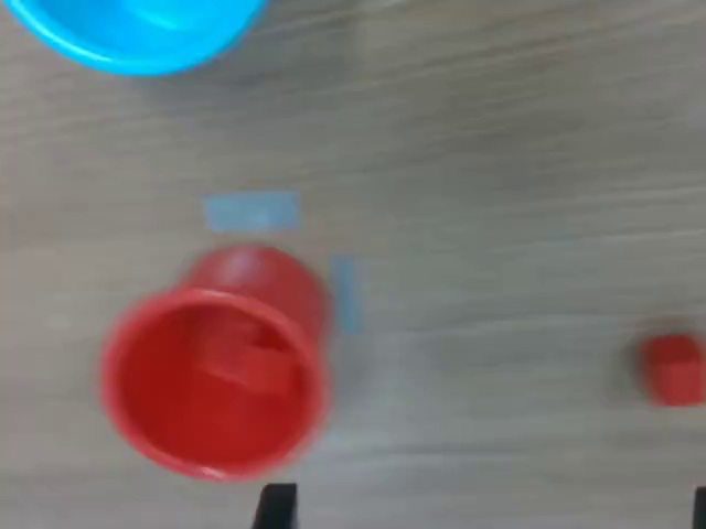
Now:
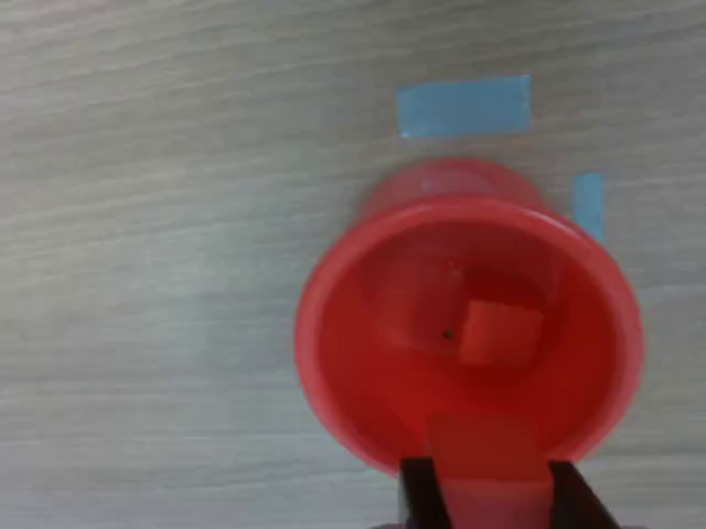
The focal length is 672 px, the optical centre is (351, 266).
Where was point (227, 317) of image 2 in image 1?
[92, 358]
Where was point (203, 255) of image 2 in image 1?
[71, 311]
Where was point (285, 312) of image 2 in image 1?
hidden
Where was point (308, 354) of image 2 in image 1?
[118, 391]
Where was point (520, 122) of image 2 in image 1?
[293, 222]
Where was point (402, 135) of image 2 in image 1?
[211, 228]
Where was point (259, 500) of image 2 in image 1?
[126, 500]
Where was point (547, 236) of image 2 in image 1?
[263, 315]
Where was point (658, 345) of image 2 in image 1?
[409, 379]
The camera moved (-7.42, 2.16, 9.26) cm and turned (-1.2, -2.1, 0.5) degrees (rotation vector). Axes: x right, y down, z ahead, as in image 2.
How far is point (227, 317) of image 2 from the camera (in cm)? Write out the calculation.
Same point in image 1: (92, 358)
Lens distortion: small
Corrected for the turn = (92, 358) rotated by (1.2, 2.1, -0.5) degrees = (121, 345)
Disparity in x = 121 − 227 = -106 px
Pixels from centre = 121 − 351 = -230 px
Depth = (focal length × move right − pixels from centre × move ahead) ÷ disparity = (672 × (-7.42) − (-230) × 9.26) ÷ (-106) = (-4986.24 − (-2129.8)) ÷ (-106) = -2856.44 ÷ (-106) = 26.9 cm
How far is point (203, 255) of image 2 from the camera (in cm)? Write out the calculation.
Same point in image 1: (71, 311)
Lens distortion: small
Corrected for the turn = (71, 311) rotated by (1.2, 2.1, -0.5) degrees = (100, 299)
Disparity in x = 100 − 203 = -103 px
Pixels from centre = 100 − 351 = -251 px
Depth = (focal length × move right − pixels from centre × move ahead) ÷ disparity = (672 × (-7.42) − (-251) × 9.26) ÷ (-103) = (-4986.24 − (-2324.26)) ÷ (-103) = -2661.98 ÷ (-103) = 25.8 cm
